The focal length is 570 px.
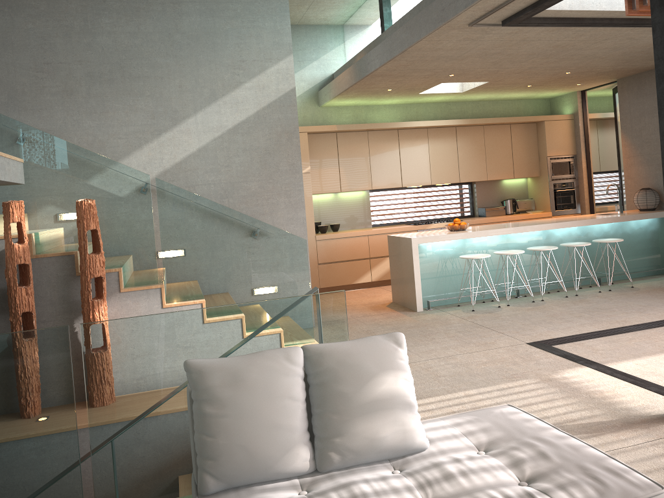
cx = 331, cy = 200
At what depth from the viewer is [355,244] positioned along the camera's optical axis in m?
8.89

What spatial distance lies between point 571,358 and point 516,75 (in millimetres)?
4498

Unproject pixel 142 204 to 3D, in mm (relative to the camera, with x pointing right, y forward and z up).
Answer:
(-1601, 4836, -31)

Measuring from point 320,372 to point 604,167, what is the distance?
31.4 ft

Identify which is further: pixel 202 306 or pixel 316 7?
pixel 316 7

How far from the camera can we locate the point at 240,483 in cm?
220

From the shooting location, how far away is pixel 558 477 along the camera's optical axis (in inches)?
82.3

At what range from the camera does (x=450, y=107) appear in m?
10.0

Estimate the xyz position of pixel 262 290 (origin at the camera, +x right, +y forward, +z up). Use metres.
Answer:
(-0.62, 5.10, -0.80)

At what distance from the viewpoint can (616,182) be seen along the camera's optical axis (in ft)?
36.7

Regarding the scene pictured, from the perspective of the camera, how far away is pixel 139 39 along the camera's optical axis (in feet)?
20.0

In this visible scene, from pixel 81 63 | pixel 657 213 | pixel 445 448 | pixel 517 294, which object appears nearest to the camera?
pixel 445 448

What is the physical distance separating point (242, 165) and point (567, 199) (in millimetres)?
6238

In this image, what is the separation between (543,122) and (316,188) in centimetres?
416

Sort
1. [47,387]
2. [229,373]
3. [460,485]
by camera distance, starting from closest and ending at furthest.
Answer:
[460,485] → [229,373] → [47,387]

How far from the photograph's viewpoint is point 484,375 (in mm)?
4477

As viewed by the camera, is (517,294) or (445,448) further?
(517,294)

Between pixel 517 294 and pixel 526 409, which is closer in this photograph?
pixel 526 409

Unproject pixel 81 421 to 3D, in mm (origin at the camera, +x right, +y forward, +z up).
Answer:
(-1825, 4172, -1604)

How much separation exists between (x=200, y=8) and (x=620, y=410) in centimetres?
544

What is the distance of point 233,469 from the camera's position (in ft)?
7.15

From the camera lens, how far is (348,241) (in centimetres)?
886

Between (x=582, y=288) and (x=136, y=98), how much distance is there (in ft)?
19.8
